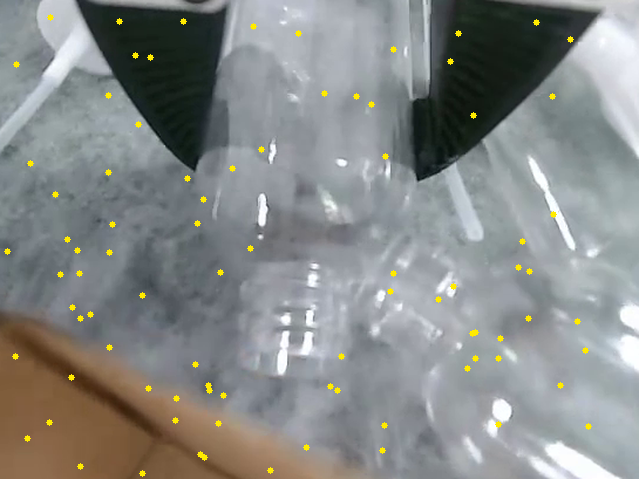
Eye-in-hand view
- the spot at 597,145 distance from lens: 5.7 inches
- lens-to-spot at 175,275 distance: 4.8 inches
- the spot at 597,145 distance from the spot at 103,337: 5.3 inches
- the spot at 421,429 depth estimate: 4.2 inches
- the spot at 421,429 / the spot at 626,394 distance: 1.8 inches
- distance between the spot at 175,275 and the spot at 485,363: 2.8 inches
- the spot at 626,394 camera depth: 4.3 inches
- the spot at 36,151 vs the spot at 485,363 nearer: the spot at 485,363
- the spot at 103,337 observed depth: 4.5 inches
